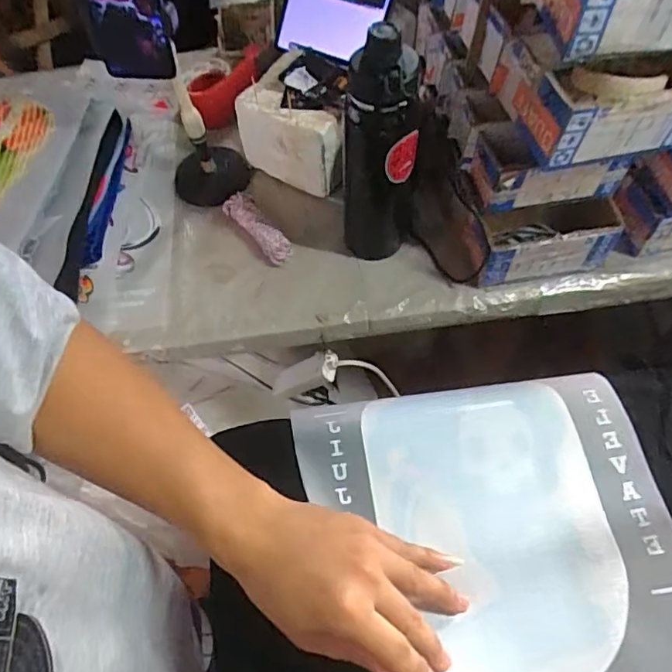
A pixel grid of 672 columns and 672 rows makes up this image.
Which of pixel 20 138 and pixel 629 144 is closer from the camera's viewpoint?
pixel 629 144

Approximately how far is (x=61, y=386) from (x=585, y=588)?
1.250 ft

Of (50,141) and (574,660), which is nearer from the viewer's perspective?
(574,660)

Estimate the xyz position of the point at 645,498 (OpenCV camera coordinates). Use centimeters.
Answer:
(23.3, 12.3, 42.0)

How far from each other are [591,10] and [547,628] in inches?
19.12

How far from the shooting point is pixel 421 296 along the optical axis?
67.4 cm

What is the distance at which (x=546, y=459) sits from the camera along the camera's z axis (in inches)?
16.72

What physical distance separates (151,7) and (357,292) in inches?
14.58

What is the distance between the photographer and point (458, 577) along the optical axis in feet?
1.288

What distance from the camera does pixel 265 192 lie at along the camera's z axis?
82.8 centimetres

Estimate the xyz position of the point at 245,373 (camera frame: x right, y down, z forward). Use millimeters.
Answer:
(-162, 68, 964)

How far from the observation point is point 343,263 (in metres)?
0.718

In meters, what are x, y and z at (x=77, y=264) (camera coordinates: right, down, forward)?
(-0.319, -0.089, 0.659)

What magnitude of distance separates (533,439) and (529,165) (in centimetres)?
29.1

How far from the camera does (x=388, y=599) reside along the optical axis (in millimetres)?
324

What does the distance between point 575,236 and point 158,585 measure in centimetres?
54.9

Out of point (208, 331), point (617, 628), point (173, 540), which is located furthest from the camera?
point (208, 331)

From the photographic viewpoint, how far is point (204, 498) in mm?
339

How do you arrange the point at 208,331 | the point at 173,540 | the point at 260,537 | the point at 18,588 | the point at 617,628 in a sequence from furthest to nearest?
1. the point at 208,331
2. the point at 173,540
3. the point at 617,628
4. the point at 260,537
5. the point at 18,588

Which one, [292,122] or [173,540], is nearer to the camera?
[173,540]

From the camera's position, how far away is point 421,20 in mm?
749

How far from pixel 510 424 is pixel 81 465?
0.324m

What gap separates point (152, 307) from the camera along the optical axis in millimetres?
691
